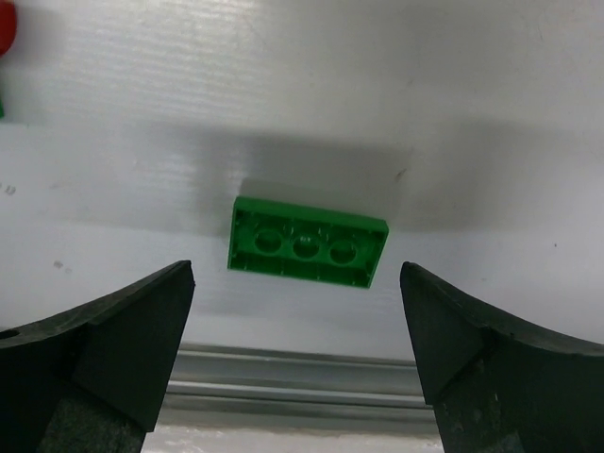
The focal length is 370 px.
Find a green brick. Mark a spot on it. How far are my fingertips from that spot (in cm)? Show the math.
Where the fingertips would meet: at (295, 271), depth: about 14.9 cm
Green brick: at (284, 240), depth: about 15.5 cm
Ahead = object depth - fingertip depth = 15.5 - 14.9 = 0.6 cm
Right of the fingertips: about -0.5 cm
Down from the fingertips: about -1.2 cm
Distance = sqrt(ahead^2 + right^2 + down^2) = sqrt(0.6^2 + (-0.5)^2 + (-1.2)^2) = 1.4 cm
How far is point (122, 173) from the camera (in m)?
0.15
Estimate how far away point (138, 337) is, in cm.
10.3
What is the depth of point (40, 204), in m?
0.16
